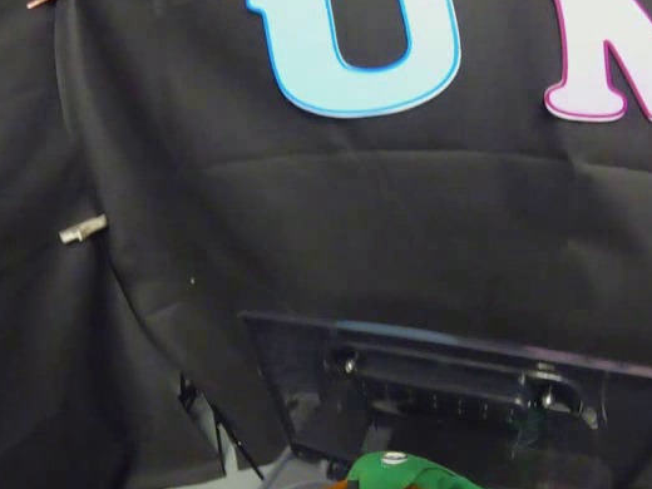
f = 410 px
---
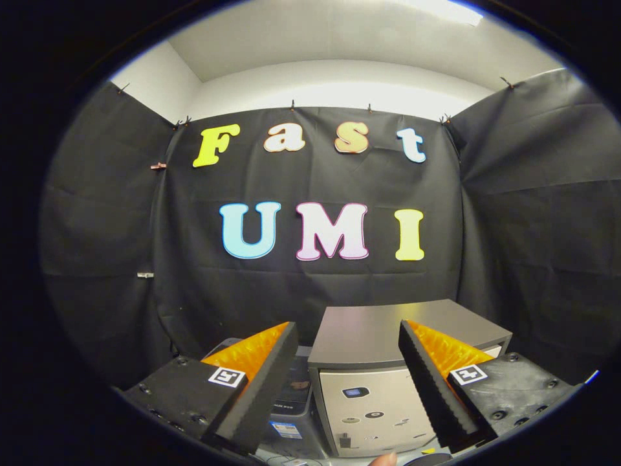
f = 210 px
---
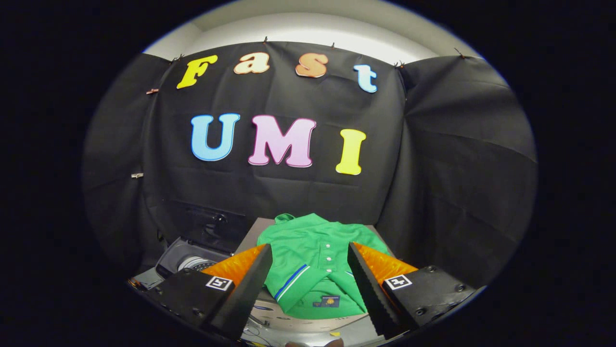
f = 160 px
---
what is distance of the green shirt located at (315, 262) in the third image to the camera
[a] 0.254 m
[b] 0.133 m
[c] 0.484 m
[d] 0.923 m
a
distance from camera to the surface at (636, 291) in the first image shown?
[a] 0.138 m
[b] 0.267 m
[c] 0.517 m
c
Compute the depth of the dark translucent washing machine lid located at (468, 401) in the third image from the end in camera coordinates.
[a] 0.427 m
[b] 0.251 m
b
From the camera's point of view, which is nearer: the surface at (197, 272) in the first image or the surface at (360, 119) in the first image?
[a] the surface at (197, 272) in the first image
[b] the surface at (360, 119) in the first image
b
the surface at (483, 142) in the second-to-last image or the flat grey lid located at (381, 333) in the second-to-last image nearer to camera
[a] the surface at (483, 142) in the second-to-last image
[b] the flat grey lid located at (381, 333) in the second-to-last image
b
